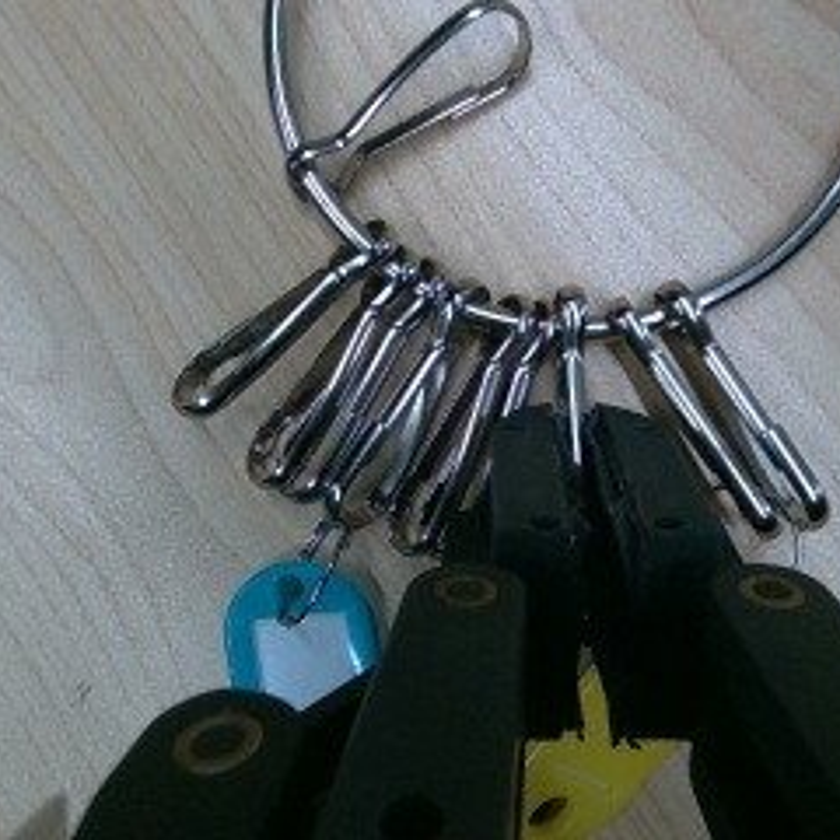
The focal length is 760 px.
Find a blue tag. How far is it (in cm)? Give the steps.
Position in the image: (292, 659)
Opposite edges: (233, 671), (357, 592)
Apparent span = √((357 − 233)² + (671 − 592)²) = 147 px
True span ≈ 2.1 cm
Distance from the camera = focal length × true span / apparent span = 760 × 2.1 / 147 = 10.9 cm
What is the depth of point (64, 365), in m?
0.110
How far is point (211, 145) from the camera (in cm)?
10.9
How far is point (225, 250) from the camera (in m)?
0.109
